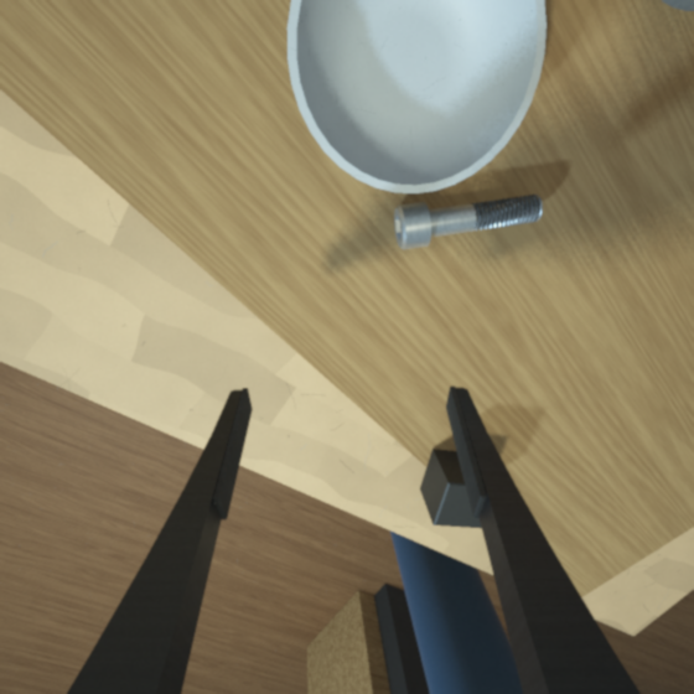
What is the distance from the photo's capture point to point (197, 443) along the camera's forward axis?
22.6 centimetres

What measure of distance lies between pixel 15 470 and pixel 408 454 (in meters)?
1.256

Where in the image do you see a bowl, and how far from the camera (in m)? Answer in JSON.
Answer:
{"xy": [414, 83], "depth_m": 0.164}

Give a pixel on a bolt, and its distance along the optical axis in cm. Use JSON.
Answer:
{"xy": [461, 218], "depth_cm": 17.6}

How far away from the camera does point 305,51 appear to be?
144 millimetres

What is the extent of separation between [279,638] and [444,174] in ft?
5.633

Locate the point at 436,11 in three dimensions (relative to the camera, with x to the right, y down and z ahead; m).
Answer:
(0.033, -0.124, 0.155)

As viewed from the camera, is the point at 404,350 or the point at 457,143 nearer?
the point at 457,143

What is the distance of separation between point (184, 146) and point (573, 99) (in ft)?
0.529

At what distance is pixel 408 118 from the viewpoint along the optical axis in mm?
169

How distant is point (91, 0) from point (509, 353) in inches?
8.96

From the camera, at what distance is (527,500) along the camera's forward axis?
0.872 ft

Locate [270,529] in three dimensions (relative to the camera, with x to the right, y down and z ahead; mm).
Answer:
(-228, 547, 1260)

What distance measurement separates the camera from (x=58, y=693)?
4.793ft

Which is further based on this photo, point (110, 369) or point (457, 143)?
point (110, 369)

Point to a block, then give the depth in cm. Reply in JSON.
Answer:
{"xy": [446, 491], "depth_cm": 21.7}

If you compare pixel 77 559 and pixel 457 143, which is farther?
pixel 77 559

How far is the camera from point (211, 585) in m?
1.328

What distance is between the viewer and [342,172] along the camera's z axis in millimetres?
178

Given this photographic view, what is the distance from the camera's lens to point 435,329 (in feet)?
0.694
